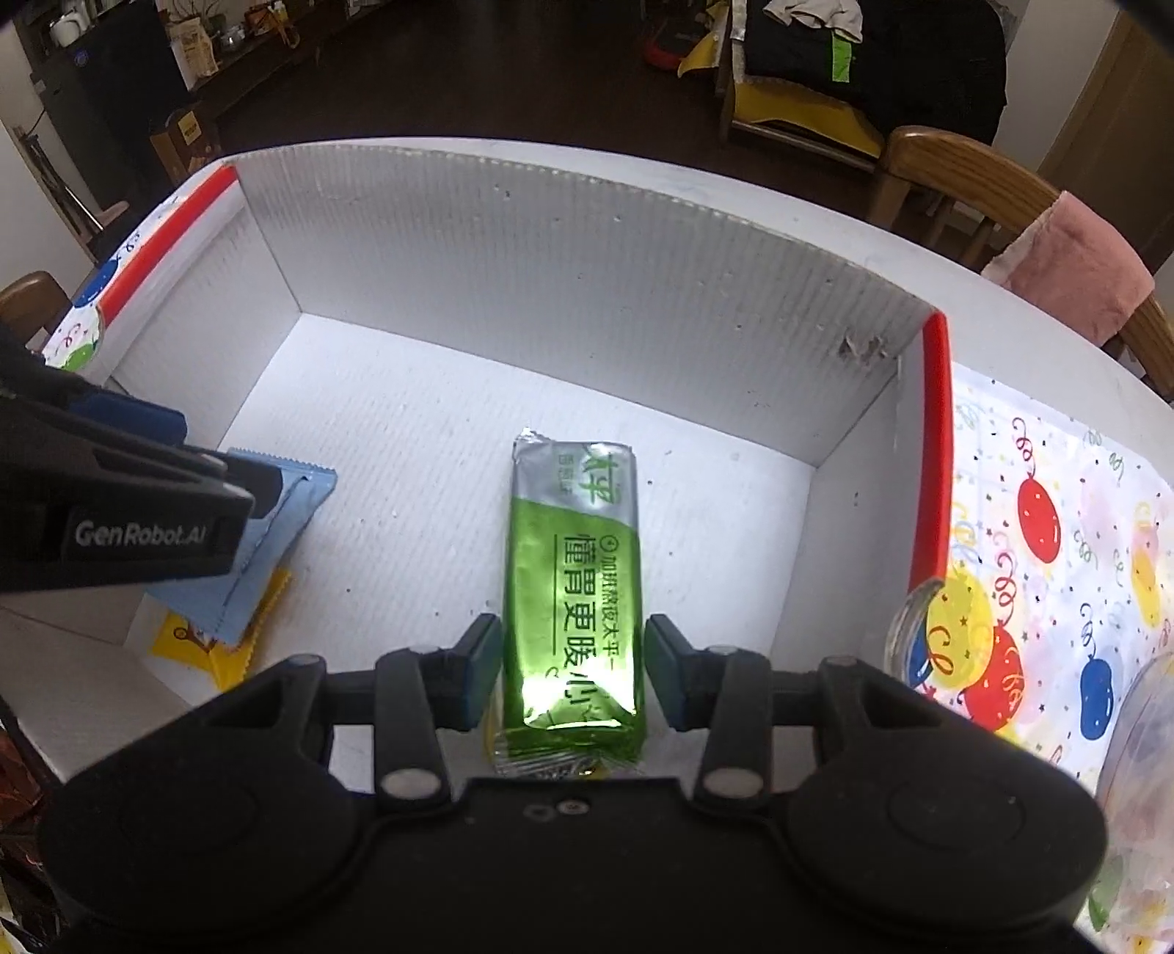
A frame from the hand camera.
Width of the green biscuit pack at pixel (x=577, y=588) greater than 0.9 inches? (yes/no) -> yes
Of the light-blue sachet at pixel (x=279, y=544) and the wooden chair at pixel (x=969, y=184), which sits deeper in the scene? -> Looks like the wooden chair.
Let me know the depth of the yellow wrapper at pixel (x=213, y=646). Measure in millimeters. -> 171 millimeters from the camera.
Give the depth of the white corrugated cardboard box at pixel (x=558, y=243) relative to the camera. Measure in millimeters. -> Around 172 millimeters.
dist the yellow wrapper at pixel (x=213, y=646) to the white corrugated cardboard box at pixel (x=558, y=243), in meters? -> They're about 0.195 meters apart.
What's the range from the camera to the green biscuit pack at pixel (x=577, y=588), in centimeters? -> Looks like 17.5 centimeters.
